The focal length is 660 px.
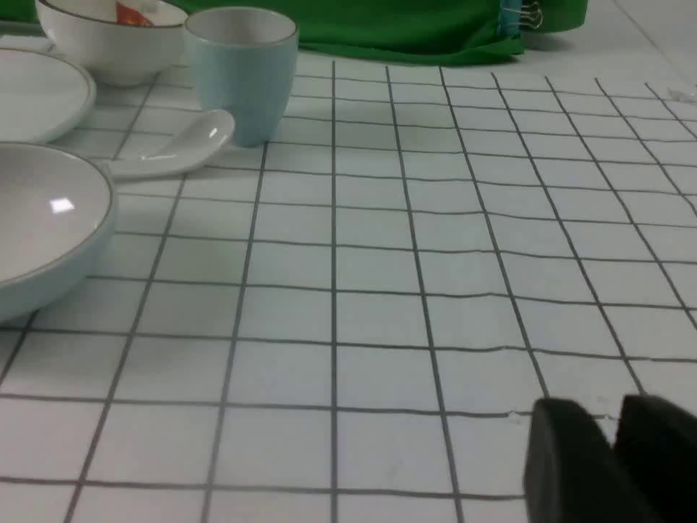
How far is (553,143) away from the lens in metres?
0.486

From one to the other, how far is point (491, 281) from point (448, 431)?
107 mm

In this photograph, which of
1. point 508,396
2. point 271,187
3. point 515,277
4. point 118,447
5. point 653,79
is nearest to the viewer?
point 118,447

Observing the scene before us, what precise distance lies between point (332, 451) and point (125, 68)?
346 millimetres

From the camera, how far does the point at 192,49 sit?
42.2cm

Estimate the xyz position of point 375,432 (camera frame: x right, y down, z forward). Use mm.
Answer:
(11, 71, 271)

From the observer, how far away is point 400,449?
10.44 inches

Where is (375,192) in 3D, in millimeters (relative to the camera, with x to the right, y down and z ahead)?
(17, -44, 417)

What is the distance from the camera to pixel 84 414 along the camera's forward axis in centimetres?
26.9

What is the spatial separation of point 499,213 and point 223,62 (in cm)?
19.6

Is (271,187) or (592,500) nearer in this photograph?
(592,500)

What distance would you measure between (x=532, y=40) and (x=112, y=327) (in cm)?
51.5

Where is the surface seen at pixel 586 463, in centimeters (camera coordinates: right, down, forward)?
(3.2, 2.7, 8.8)

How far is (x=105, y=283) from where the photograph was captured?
1.095ft

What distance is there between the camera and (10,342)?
0.298m

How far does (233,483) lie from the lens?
0.249 m

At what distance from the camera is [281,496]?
24.6 centimetres

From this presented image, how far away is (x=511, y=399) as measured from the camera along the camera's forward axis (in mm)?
290

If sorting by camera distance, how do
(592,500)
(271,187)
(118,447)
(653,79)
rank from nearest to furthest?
(592,500) < (118,447) < (271,187) < (653,79)

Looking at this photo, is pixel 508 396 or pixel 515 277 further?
pixel 515 277

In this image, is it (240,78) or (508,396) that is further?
(240,78)

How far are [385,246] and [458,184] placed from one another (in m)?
0.090

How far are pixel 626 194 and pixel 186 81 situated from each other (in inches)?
13.36
